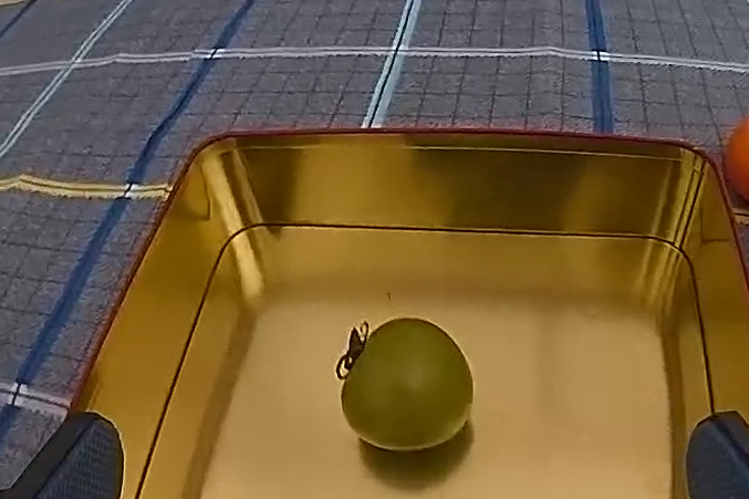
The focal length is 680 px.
I'm about to grab the green tomato. How wide is it in centimetres? -> 3.6cm
In this picture, how far from the camera is the plaid tablecloth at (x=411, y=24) in centimetres? -> 35.9cm
For the log: distance between the plaid tablecloth and the open red toffee tin at (x=724, y=235) in centimetres? -> 22.6cm
